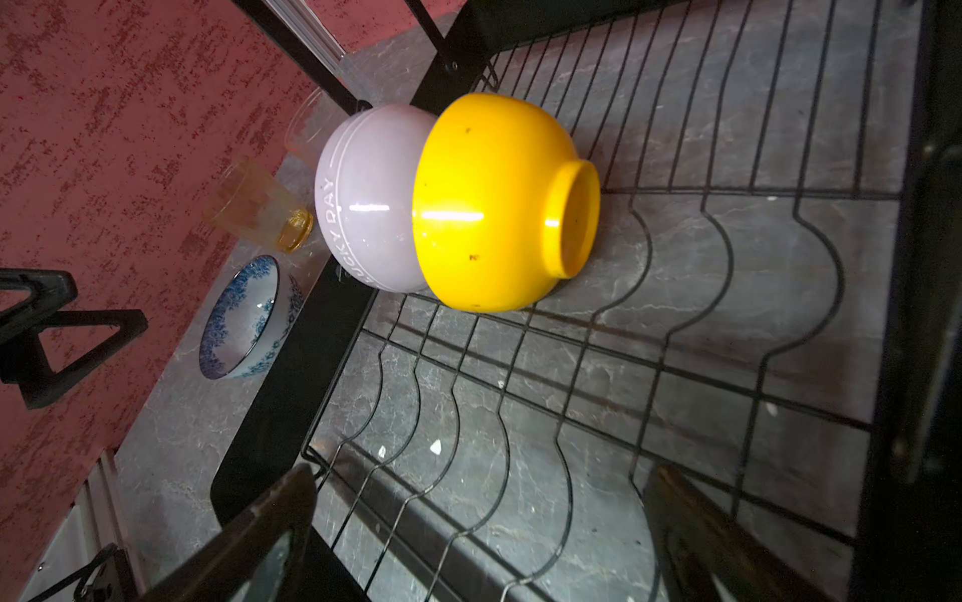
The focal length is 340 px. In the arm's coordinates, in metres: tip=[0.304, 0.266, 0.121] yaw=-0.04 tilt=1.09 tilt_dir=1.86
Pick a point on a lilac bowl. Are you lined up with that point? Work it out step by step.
Lilac bowl: at (369, 199)
Going straight down, the gripper lands at: (579, 492)
Gap right in the picture ≈ -0.059 m
Gap up in the picture ≈ 0.127 m
Picture right, in the arm's axes = (cos(yaw), sin(yaw)) = (cos(-0.04), sin(-0.04)) = (0.999, -0.040)
Picture up, in the arm's axes = (-sin(yaw), cos(yaw)) = (0.040, 0.999)
Move = gap right × picture right + gap up × picture up = -0.059 × (0.999, -0.040) + 0.127 × (0.040, 0.999) = (-0.054, 0.129) m
Target = tip + move = (0.304, 0.266) + (-0.054, 0.129) = (0.250, 0.395) m
Distance to move = √((-0.054)² + 0.129²) = 0.140 m
Lined up (within 0.02 m)? 0.140 ≥ 0.02, so no
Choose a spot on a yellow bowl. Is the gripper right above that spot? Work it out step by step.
Yellow bowl: at (489, 209)
Going straight down, the gripper lands at: (579, 492)
Gap right in the picture ≈ 0.007 m, after correcting for the viewing angle (in raw pixels, the point is left of the landing spot)
Gap up in the picture ≈ 0.095 m
Picture right, in the arm's axes = (cos(yaw), sin(yaw)) = (cos(-0.04), sin(-0.04)) = (0.999, -0.040)
Picture up, in the arm's axes = (-sin(yaw), cos(yaw)) = (0.040, 0.999)
Move = gap right × picture right + gap up × picture up = 0.007 × (0.999, -0.040) + 0.095 × (0.040, 0.999) = (0.011, 0.095) m
Target = tip + move = (0.304, 0.266) + (0.011, 0.095) = (0.315, 0.361) m
Distance to move = √(0.011² + 0.095²) = 0.096 m
Lined up (within 0.02 m)? 0.096 ≥ 0.02, so no
